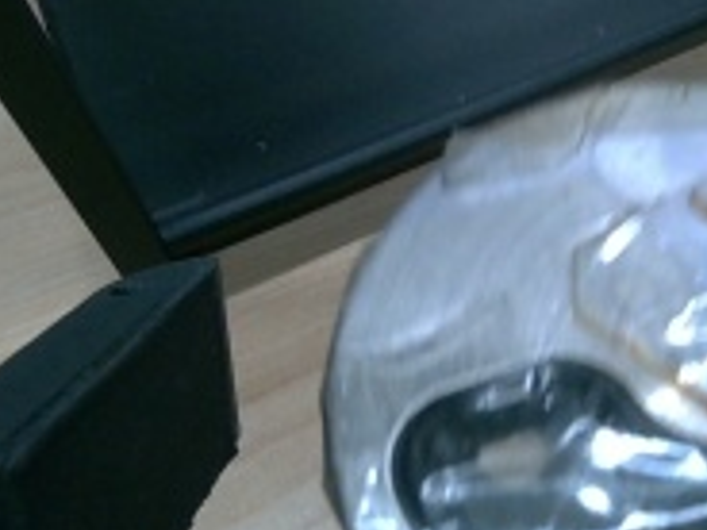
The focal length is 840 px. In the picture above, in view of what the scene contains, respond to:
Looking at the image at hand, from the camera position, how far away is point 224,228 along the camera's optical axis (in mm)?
198

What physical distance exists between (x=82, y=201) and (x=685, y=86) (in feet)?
0.498

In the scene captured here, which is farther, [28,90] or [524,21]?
[524,21]

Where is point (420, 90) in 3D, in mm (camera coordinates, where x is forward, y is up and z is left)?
(214, 45, -18)

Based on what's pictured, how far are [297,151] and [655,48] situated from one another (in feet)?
0.313

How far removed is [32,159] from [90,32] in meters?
0.039

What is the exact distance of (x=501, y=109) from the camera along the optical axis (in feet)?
0.671

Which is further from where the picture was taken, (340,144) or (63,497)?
(340,144)

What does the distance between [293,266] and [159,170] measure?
4.0 cm

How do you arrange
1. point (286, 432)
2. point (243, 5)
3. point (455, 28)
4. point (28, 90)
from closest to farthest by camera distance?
point (28, 90)
point (286, 432)
point (455, 28)
point (243, 5)

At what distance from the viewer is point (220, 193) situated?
20.3 centimetres

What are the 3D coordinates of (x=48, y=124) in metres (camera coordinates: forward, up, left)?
(0.154, 0.024, 0.051)

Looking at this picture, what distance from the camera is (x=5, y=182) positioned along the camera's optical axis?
0.776 ft

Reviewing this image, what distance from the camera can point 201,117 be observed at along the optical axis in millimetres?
220

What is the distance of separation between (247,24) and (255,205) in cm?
6.9

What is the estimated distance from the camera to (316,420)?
0.585 ft

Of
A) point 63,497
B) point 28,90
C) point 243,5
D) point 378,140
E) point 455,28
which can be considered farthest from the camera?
point 243,5

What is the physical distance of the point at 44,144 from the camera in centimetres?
15.7

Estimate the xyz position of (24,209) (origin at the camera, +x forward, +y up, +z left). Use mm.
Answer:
(230, 14, 80)

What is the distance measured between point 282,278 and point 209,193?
26 mm

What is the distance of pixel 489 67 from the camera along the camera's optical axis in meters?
0.215

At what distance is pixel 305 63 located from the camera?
0.227 m

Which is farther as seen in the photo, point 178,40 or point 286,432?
point 178,40
